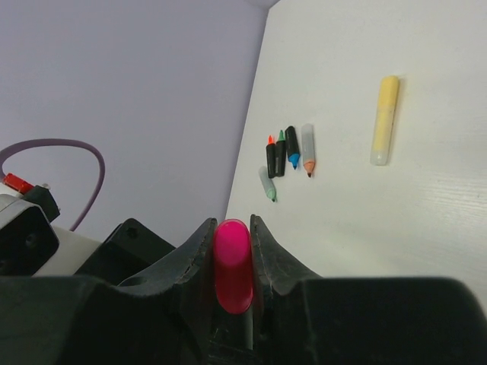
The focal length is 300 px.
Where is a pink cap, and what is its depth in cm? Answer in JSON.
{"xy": [232, 249], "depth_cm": 12.0}
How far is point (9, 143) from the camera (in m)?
0.63
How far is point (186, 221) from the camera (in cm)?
81.4
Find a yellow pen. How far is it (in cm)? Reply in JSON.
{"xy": [389, 85], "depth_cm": 38.2}
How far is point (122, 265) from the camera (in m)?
0.19
